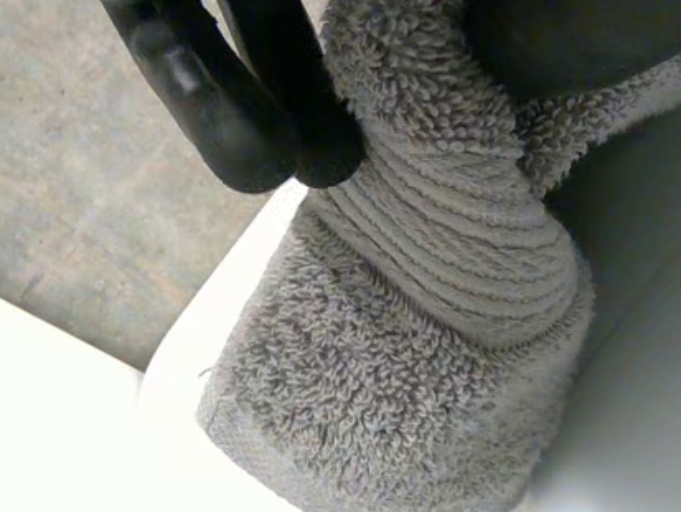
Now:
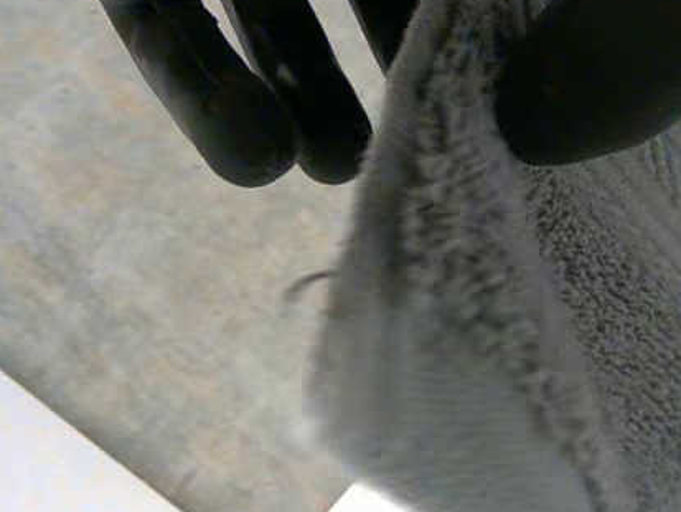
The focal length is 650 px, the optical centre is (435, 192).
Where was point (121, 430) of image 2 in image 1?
out of view
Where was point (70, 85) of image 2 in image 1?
out of view
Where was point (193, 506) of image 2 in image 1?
[45, 308]
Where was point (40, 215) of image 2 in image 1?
out of view
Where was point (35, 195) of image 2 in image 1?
out of view
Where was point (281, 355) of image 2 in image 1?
[114, 154]
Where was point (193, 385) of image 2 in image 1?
[21, 189]
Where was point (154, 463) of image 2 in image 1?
out of view
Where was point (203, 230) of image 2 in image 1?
out of view
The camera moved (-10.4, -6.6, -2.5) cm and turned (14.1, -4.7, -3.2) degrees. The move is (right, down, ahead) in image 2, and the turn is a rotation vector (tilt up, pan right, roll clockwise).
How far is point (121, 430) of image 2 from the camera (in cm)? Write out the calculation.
Match in image 1: out of view, so can't triangulate
Depth ≈ 63.9 cm
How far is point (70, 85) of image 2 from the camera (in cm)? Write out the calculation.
Match in image 1: out of view, so can't triangulate
Depth ≈ 62.9 cm
